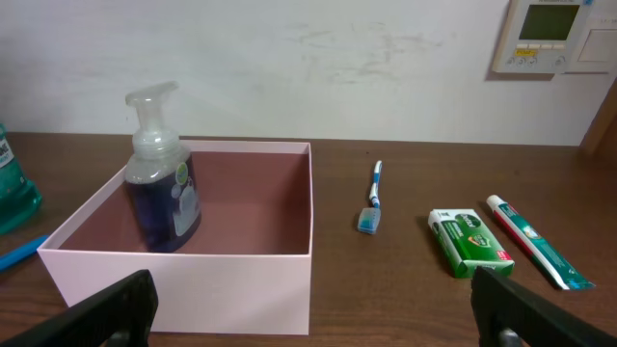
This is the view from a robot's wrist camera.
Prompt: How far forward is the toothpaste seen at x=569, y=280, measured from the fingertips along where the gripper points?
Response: About 0.166 metres.

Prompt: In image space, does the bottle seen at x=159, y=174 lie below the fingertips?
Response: No.

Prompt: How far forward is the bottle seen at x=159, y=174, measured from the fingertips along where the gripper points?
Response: About 0.197 metres.

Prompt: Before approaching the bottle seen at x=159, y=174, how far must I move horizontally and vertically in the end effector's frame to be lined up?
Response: Move the gripper 0.141 metres left and 0.054 metres down.

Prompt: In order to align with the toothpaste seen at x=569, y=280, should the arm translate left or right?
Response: Right for the toothpaste seen at x=569, y=280.

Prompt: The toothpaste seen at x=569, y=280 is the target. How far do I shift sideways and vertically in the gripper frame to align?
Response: It's 0.261 metres right and 0.154 metres down.

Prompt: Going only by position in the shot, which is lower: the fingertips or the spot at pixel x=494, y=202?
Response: The fingertips are lower in the shot.

